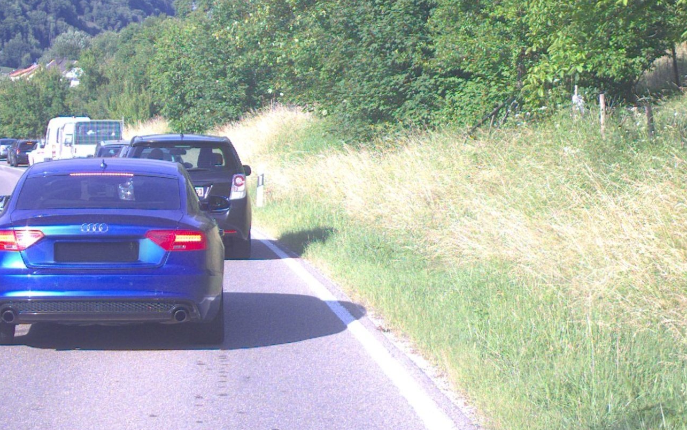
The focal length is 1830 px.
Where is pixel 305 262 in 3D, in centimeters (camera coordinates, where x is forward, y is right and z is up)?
(2316, -48, -60)

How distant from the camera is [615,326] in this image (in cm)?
1272

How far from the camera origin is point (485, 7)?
34.5m

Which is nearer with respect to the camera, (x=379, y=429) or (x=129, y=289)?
(x=379, y=429)

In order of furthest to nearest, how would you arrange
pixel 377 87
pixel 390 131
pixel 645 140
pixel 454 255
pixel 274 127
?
pixel 274 127 → pixel 377 87 → pixel 390 131 → pixel 645 140 → pixel 454 255

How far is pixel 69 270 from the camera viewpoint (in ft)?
41.2

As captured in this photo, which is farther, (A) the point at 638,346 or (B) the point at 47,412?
(A) the point at 638,346

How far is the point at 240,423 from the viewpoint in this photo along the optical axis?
1002cm

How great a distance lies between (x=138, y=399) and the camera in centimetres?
1085

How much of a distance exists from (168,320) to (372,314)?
4.25 metres

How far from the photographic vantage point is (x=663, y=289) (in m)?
13.4

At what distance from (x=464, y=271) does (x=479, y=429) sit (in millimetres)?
8681

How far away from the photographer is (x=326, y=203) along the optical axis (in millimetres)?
32673

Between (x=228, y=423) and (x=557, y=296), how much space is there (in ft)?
18.3

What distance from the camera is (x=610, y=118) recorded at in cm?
3303

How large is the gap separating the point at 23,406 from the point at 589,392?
324 centimetres

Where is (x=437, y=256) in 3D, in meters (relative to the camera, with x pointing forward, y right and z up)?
(21.54, 1.10, -0.49)

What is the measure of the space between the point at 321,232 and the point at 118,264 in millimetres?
15110

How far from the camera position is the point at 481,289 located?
16285mm

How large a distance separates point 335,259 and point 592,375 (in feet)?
40.8

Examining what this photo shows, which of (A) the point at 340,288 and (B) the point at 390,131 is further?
(B) the point at 390,131

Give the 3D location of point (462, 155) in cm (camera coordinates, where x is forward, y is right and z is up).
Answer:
(3547, 230, 115)

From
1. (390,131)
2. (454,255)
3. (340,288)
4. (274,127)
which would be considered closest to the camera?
(340,288)
